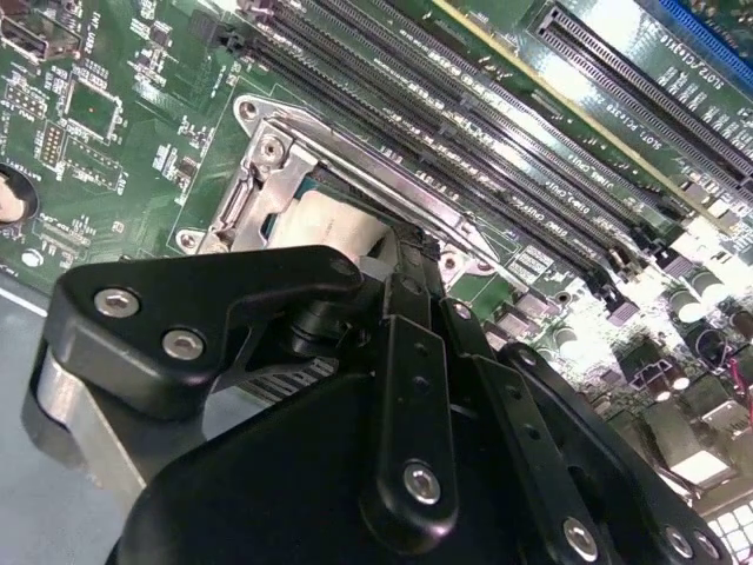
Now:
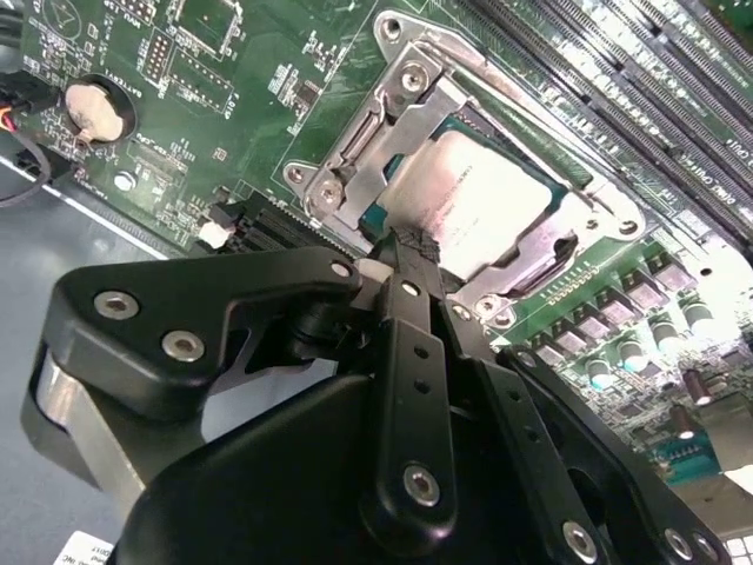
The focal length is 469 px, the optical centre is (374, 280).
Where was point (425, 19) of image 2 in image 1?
[275, 100]
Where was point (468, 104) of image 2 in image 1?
[322, 165]
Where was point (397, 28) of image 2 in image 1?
[253, 109]
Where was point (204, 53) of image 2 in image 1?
[93, 139]
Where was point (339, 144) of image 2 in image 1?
[220, 210]
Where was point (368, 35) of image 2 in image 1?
[231, 117]
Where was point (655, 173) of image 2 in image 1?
[493, 215]
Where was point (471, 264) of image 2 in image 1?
hidden
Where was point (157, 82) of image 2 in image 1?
[54, 167]
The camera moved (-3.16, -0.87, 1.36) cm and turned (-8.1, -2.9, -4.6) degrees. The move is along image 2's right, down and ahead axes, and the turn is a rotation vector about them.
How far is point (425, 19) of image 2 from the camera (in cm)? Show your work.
Match in image 1: (275, 100)
Lens distortion: small
Corrected for the turn = (275, 100) rotated by (8.1, 2.9, 4.6) degrees = (312, 14)
Shift in x = 312 - 425 = -113 px
Pixels from centre = 312 - 374 = -62 px
Depth = (focal length · move right - pixels from centre · move ahead) / shift = (469 · (-3.16) - (-62) · 1.36) / (-113) = (-1482.04 - (-84.32)) / (-113) = -1397.72 / (-113) = 12.4 cm
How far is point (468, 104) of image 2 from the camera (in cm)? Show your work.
Match in image 1: (322, 165)
Lens distortion: small
Corrected for the turn = (322, 165) rotated by (8.1, 2.9, 4.6) degrees = (357, 89)
Shift in x = 357 - 468 = -111 px
Pixels from centre = 357 - 374 = -17 px
Depth = (focal length · move right - pixels from centre · move ahead) / shift = (469 · (-3.16) - (-17) · 1.36) / (-111) = (-1482.04 - (-23.12)) / (-111) = -1458.92 / (-111) = 13.1 cm
